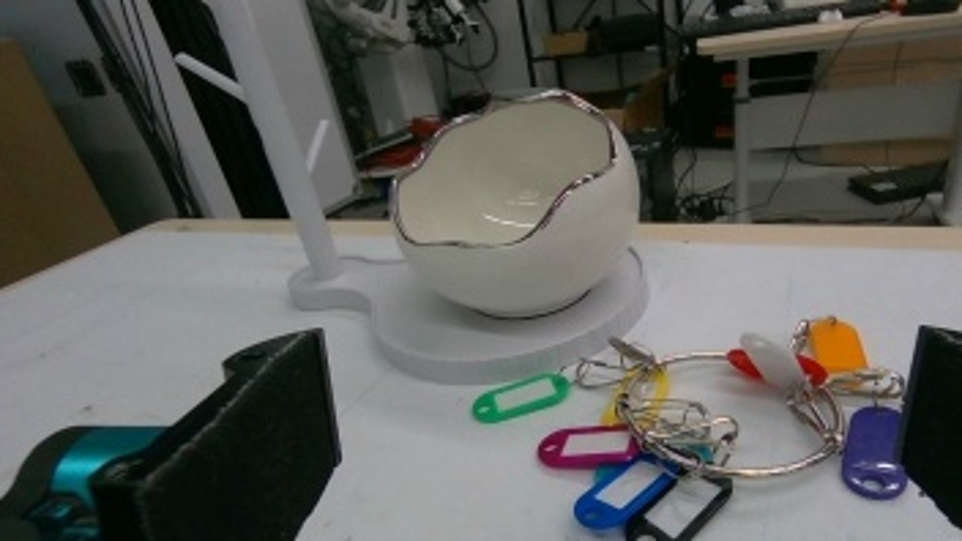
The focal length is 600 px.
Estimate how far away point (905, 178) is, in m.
1.987
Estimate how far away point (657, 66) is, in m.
2.779
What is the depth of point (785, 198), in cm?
212.5
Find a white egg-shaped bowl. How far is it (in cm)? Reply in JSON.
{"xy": [517, 192], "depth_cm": 36.8}
